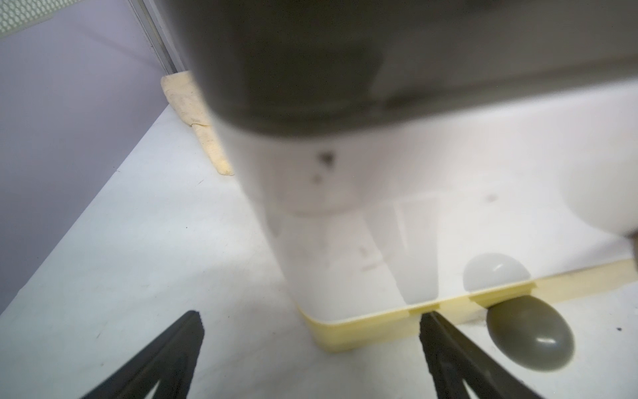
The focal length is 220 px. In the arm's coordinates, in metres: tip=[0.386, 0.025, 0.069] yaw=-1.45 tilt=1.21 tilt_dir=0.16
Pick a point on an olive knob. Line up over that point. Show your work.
Olive knob: at (530, 335)
Going straight down, the gripper lands at: (321, 348)
Offset right in the picture ~ 0.088 m
Offset up in the picture ~ -0.005 m, after correcting for the viewing angle (in raw pixels, the point is above the landing spot)
Picture right, in the arm's axes = (cos(yaw), sin(yaw)) = (cos(-1.45), sin(-1.45)) = (0.121, -0.993)
Picture up, in the arm's axes = (-sin(yaw), cos(yaw)) = (0.993, 0.121)
Move = offset right * picture right + offset up * picture up = 0.088 * (0.121, -0.993) + (-0.005) * (0.993, 0.121) = (0.006, -0.088) m
New position = tip + move = (0.386, 0.025) + (0.006, -0.088) = (0.392, -0.063) m
Distance to move = sqrt(0.006**2 + (-0.088)**2) = 0.088 m
Lined up before the move (within 0.02 m)? 0.088 >= 0.02, so no
